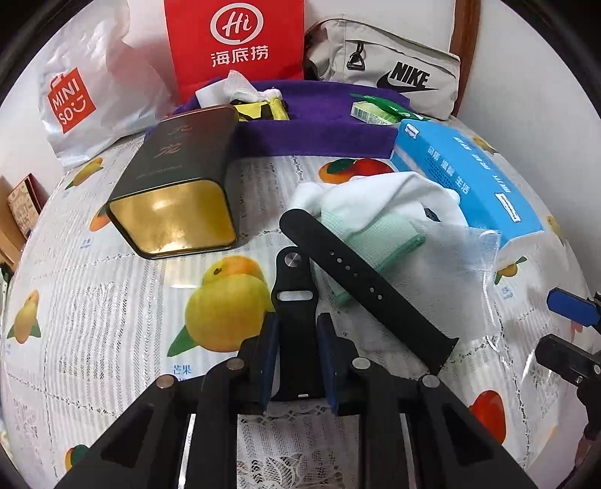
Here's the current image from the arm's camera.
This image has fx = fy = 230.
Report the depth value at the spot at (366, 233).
I'd say 13.9 centimetres.
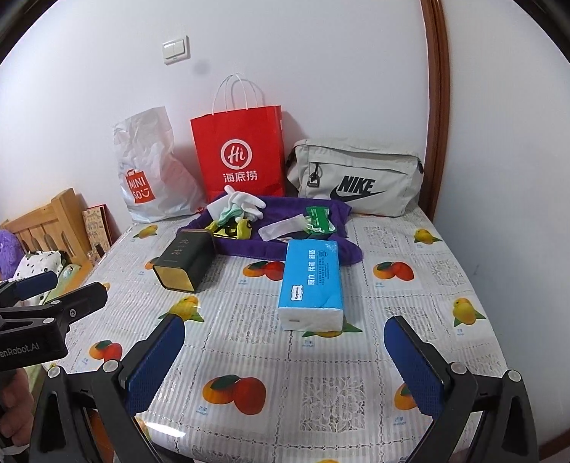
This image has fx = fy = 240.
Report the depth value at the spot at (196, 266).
I'd say 40.3 centimetres.
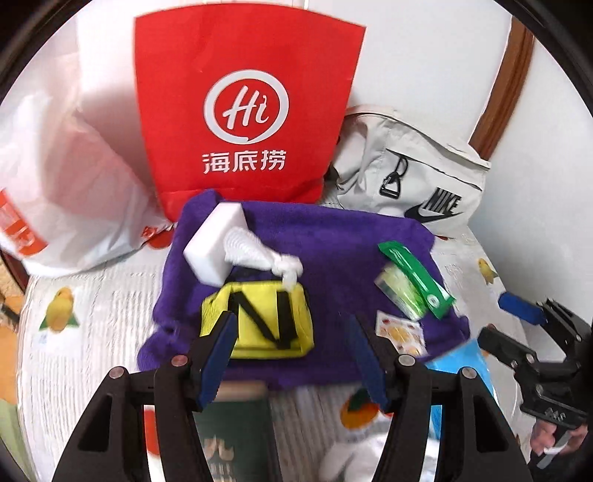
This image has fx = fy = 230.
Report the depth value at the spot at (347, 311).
I'd say 24.8 centimetres.
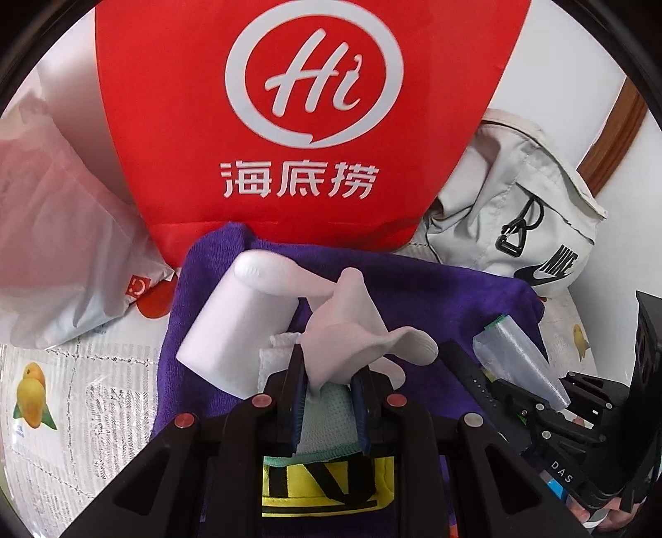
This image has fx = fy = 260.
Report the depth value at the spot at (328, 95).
I'd say 9.8 centimetres.
